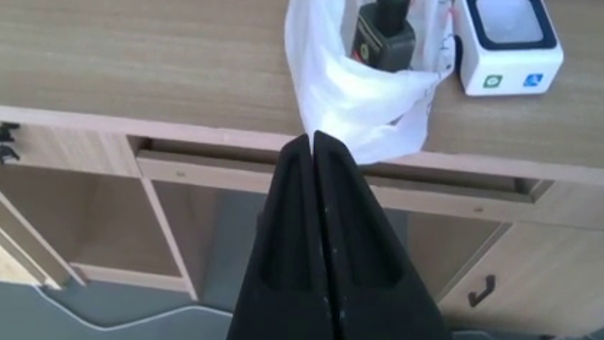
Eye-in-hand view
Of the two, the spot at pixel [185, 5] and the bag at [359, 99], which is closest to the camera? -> bag at [359, 99]
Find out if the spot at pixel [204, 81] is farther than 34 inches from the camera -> no
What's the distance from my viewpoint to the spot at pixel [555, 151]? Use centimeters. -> 48
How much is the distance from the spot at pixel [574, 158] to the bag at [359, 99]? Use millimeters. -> 243
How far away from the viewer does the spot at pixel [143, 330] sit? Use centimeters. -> 99
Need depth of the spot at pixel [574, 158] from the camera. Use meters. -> 0.48
